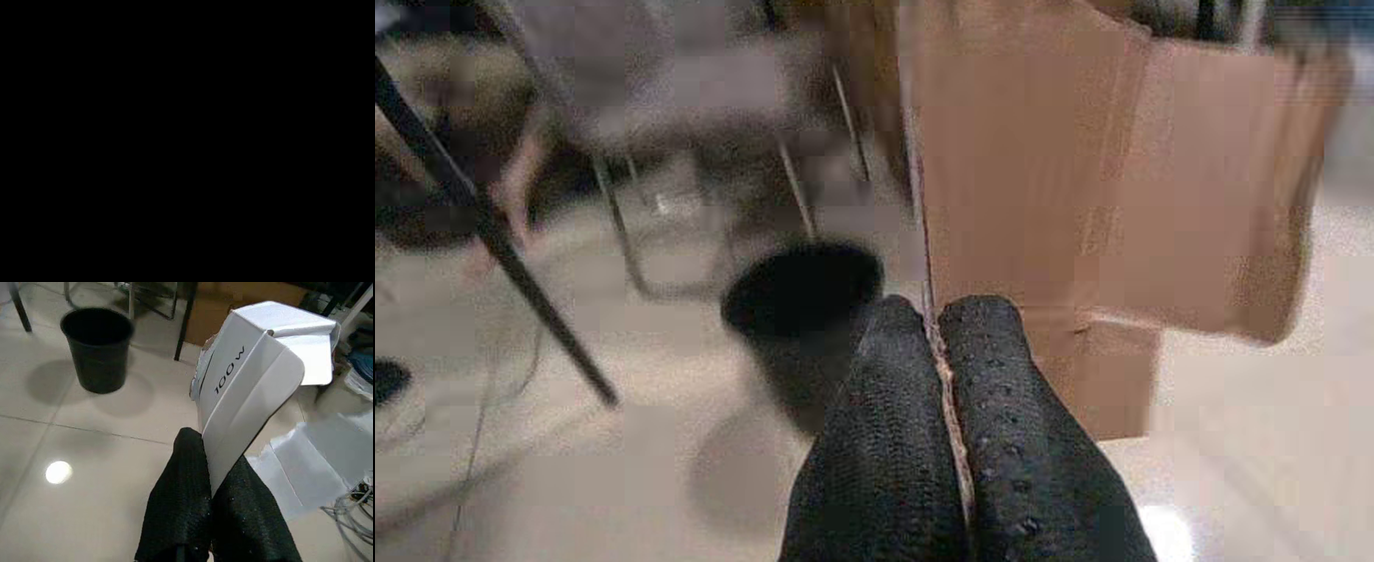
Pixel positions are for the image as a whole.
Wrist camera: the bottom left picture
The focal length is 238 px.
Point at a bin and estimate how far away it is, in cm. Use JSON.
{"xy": [100, 347], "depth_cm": 79.9}
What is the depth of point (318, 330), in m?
0.07
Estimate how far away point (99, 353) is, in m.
0.82
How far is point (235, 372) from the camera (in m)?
0.08
